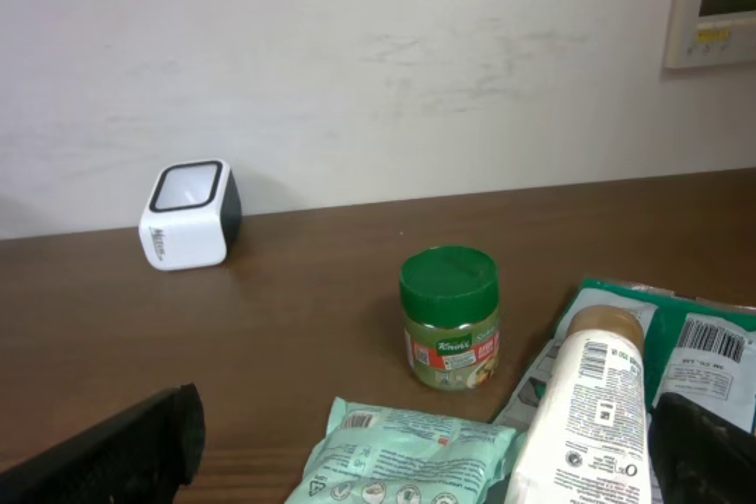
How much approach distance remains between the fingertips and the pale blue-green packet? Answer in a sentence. The approach-axis offset between the TCP and the pale blue-green packet is 10.3 cm.
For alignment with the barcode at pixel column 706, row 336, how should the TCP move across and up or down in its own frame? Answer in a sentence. The alignment correction needed for the barcode at pixel column 706, row 336 in the end effector's frame is 19.3 cm right and 10.6 cm down.
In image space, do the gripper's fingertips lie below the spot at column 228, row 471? No.
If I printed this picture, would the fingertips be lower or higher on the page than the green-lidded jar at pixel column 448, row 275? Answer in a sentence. In the picture, the fingertips appear lower than the green-lidded jar at pixel column 448, row 275.
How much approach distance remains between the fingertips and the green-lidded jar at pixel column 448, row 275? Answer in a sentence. The approach-axis offset between the TCP and the green-lidded jar is 19.1 cm.
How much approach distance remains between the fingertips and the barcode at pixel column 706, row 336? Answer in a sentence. The approach-axis offset between the TCP and the barcode at pixel column 706, row 336 is 17.9 cm.
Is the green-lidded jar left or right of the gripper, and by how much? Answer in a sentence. The side offset from the fingertips to the green-lidded jar works out to 2.1 cm right.
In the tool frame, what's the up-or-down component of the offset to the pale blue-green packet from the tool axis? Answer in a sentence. The vertical component of the pale blue-green packet's offset from the gripper axis, in the wrist image, is 13.0 cm down.
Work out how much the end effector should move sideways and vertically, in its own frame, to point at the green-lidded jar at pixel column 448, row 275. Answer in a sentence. To center the green-lidded jar at pixel column 448, row 275 on the tool axis, the gripper moves 2.1 cm right and 6.6 cm down.
